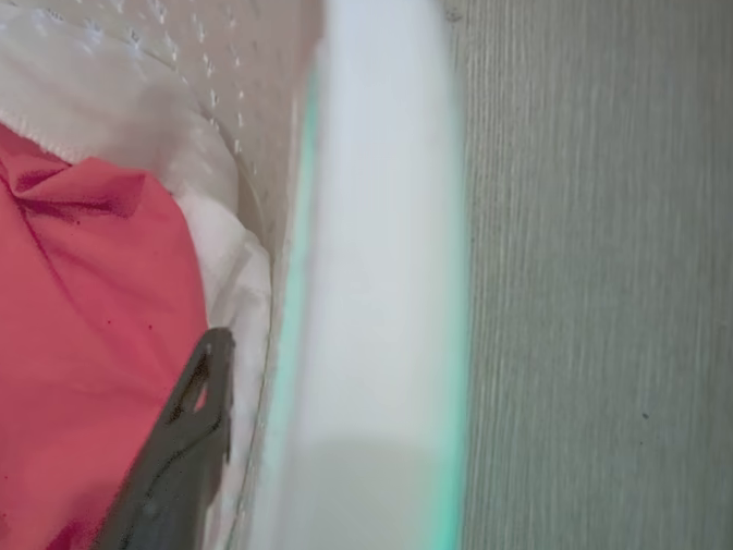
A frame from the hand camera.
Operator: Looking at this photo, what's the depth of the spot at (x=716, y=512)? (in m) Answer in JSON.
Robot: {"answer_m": 0.217}
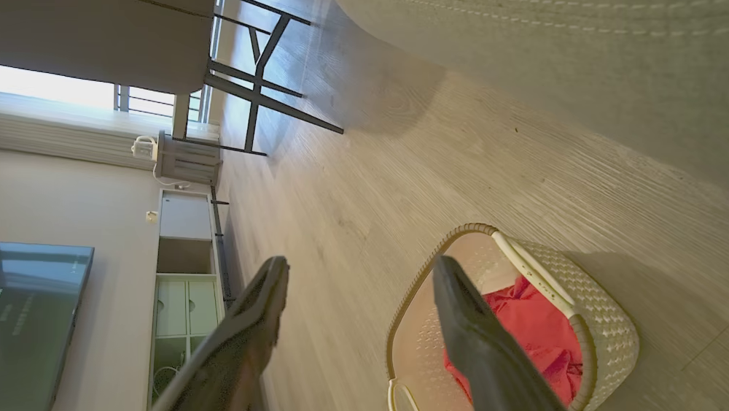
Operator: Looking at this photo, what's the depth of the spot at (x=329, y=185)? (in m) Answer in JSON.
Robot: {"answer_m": 1.221}
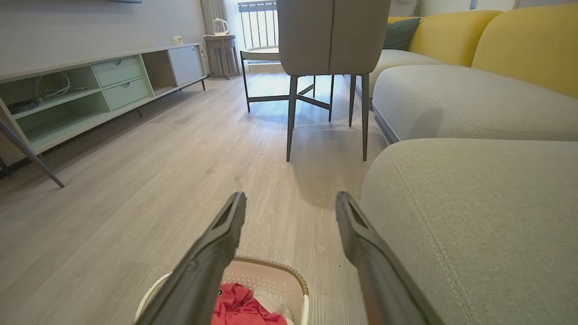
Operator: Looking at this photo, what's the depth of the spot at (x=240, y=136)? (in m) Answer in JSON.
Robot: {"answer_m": 1.485}
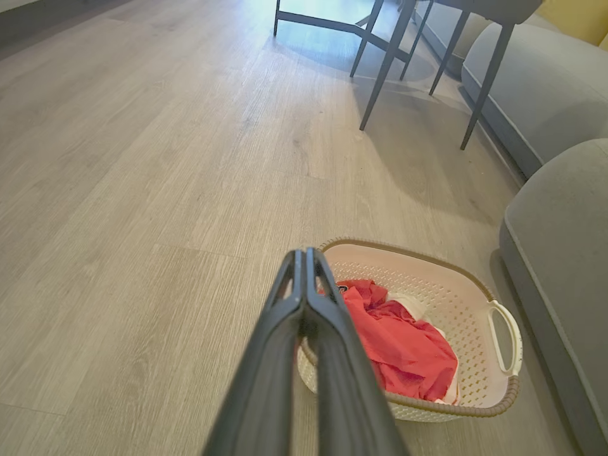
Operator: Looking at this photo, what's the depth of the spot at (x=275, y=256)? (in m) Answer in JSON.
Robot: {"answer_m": 0.663}
